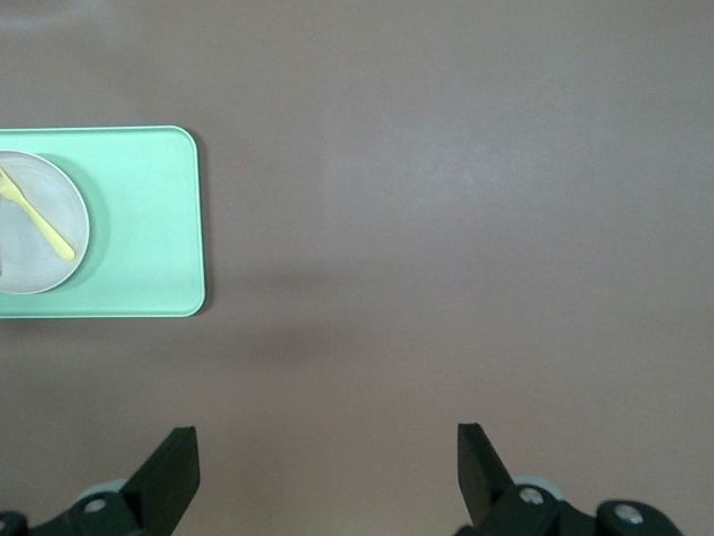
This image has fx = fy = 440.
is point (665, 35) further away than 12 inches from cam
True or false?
True.
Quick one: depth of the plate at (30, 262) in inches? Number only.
24.9
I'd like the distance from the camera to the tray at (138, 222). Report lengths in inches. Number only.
24.5
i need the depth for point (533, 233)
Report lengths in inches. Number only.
24.1
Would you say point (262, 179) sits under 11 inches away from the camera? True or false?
False.
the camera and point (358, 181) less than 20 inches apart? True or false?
False.
